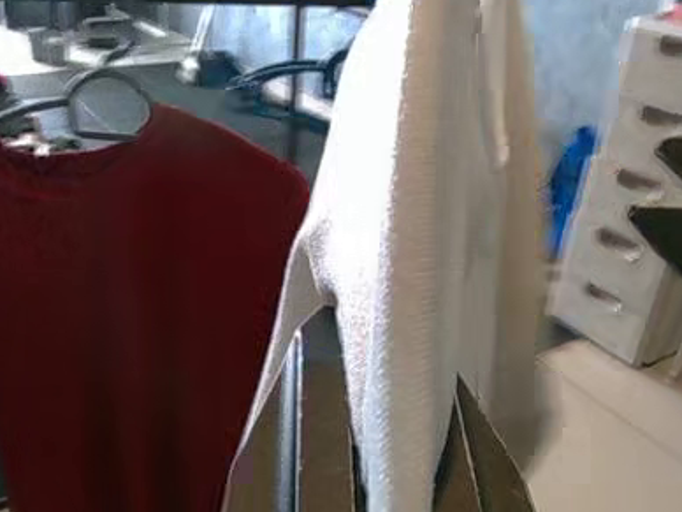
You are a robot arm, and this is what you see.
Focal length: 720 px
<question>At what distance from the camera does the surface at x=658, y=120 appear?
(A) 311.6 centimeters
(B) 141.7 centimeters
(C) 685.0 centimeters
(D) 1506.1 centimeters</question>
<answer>B</answer>
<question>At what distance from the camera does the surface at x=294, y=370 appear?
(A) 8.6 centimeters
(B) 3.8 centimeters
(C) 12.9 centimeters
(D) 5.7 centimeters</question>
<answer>A</answer>
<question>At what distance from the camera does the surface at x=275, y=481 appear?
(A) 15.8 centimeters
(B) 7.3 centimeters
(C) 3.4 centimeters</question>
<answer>B</answer>
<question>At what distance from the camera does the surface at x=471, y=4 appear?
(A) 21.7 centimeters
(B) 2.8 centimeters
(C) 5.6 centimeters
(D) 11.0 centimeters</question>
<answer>D</answer>
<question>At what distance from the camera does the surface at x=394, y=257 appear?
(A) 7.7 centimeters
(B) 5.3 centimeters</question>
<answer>A</answer>
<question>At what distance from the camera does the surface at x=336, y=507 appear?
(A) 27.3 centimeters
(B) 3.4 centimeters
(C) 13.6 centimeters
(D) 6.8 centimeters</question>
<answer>D</answer>
